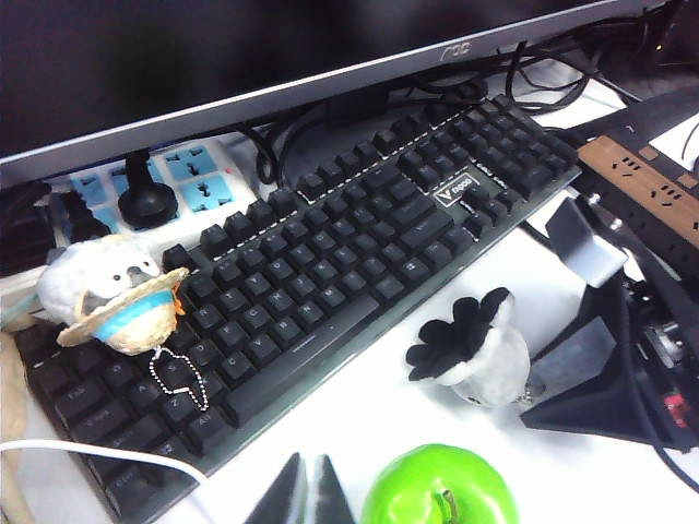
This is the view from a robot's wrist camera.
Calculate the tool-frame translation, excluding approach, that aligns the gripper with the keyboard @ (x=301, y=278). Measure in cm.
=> 3.1 centimetres to the left, then 9.2 centimetres down
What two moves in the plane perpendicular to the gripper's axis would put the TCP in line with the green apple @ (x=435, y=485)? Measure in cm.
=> 4.4 centimetres to the right, then 12.5 centimetres down
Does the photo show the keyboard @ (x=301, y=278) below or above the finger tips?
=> above
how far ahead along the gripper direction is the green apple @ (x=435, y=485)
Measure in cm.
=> roughly 9.0 centimetres
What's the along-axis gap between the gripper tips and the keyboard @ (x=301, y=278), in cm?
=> roughly 22.3 centimetres
